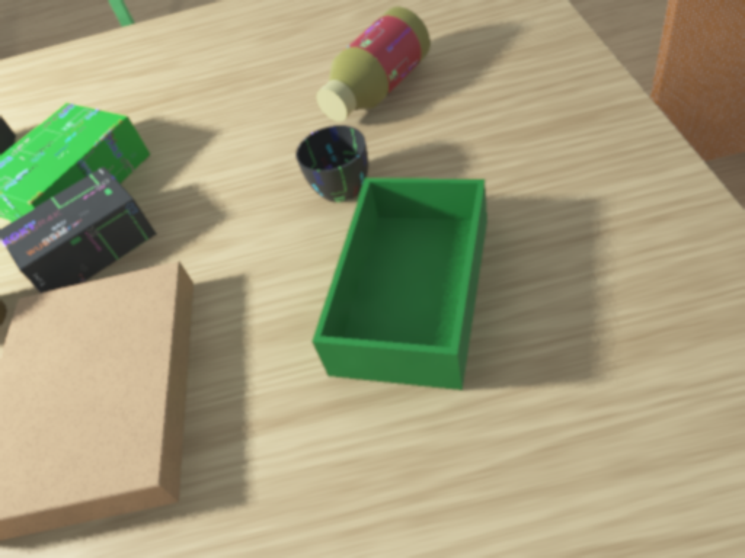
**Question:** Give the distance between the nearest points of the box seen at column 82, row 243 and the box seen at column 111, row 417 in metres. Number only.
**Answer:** 0.012

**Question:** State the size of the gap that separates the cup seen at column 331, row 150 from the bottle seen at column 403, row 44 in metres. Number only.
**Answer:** 0.037

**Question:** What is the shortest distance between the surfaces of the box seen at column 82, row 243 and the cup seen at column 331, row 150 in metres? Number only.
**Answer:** 0.121

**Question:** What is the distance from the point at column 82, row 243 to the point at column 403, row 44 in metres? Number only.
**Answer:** 0.295

